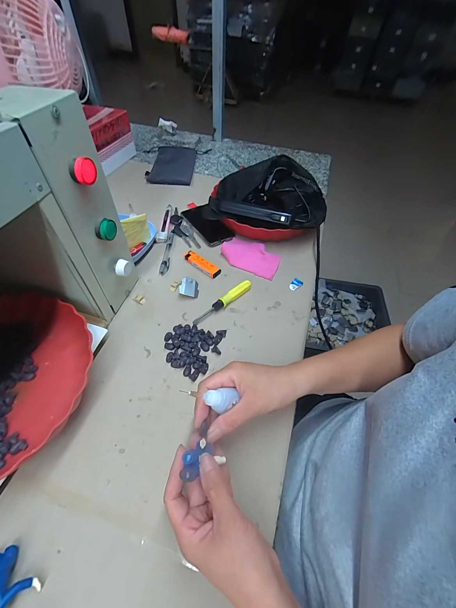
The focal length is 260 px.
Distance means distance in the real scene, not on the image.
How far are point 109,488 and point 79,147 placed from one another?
38.1 centimetres

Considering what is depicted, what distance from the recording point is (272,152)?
906 mm

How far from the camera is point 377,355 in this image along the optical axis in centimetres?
35.2

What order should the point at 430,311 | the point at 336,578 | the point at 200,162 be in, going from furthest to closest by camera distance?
the point at 200,162, the point at 430,311, the point at 336,578

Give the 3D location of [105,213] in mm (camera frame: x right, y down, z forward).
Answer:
(-165, -122, 357)

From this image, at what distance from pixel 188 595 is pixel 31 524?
17.6cm

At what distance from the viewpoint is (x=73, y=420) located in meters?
0.339

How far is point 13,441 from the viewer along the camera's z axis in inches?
11.80

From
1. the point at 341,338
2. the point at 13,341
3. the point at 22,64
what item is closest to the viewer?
the point at 13,341

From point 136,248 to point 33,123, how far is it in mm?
298

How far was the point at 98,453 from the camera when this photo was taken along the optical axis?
31.7 cm

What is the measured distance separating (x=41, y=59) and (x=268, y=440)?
0.856 metres

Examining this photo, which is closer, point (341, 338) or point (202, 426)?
point (202, 426)

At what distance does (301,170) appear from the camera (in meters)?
0.626

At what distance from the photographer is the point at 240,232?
0.568 meters

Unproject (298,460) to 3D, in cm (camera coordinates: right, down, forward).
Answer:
(9.5, 21.0, 35.5)

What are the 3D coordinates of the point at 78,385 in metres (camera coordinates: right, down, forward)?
(-0.198, 0.108, 0.350)

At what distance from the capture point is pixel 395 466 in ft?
0.733

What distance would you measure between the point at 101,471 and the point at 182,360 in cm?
16.0

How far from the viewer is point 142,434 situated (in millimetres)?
333

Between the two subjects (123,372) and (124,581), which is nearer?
(124,581)

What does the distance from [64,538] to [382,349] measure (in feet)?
1.405
